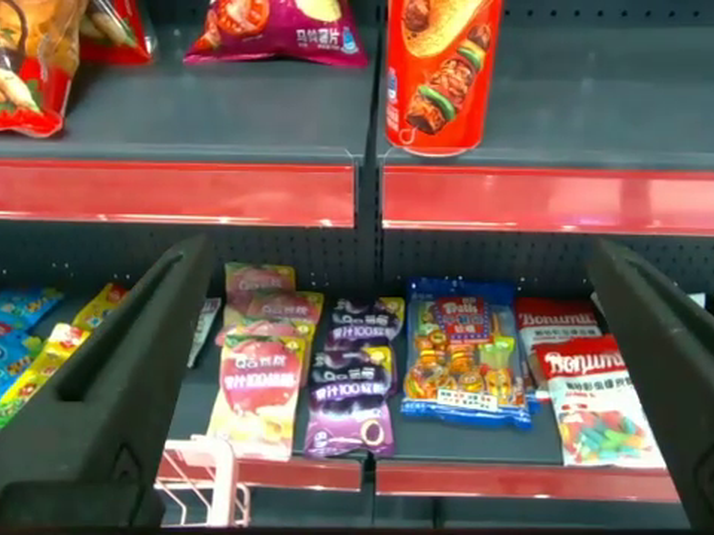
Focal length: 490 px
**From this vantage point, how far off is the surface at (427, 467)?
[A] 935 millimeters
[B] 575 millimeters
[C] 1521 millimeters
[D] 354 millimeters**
B

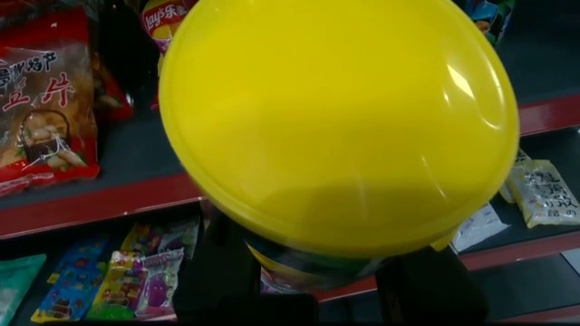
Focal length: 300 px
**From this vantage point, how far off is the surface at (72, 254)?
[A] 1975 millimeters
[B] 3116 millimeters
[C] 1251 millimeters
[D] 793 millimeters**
D

